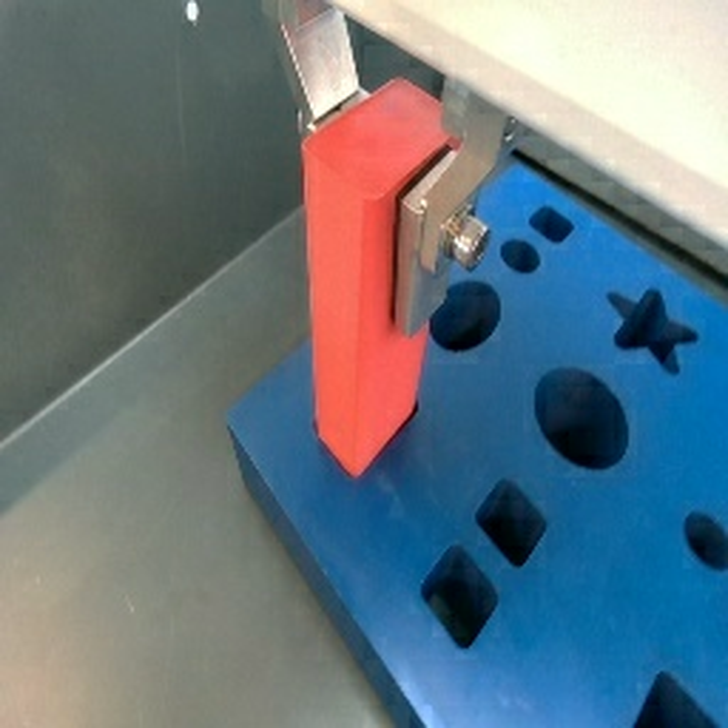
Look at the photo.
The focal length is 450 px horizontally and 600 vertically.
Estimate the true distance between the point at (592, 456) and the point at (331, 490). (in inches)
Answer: Estimated: 5.5in.
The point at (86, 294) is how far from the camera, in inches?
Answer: I'd estimate 10.2in.
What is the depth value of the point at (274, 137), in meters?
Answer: It's about 0.317m away.
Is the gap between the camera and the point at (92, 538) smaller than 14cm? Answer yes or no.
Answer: no
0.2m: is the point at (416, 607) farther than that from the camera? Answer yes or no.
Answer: no
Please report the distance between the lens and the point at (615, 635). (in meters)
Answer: 0.158m or so.
